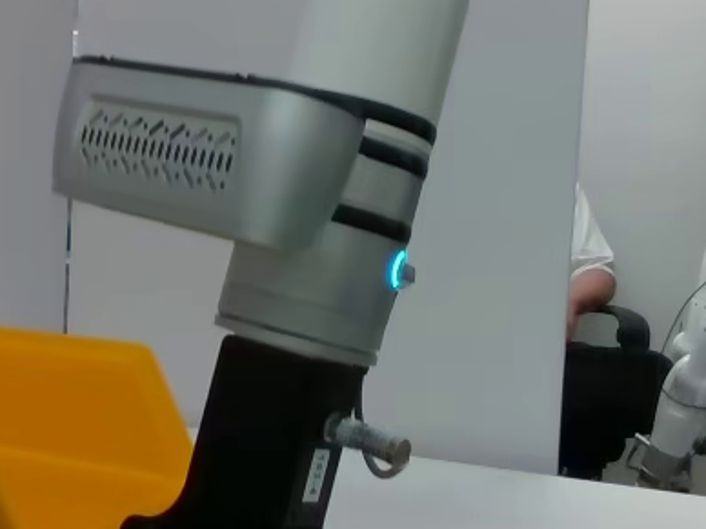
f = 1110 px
- Camera distance of the spot at column 552, row 173?
- ~80.1 cm
- Calculate the distance from the spot at column 552, row 173 to the spot at column 495, row 179.
- ~3.9 cm
- in the picture how much farther away the spot at column 677, row 139 is than the spot at column 495, row 179
- ~155.0 cm
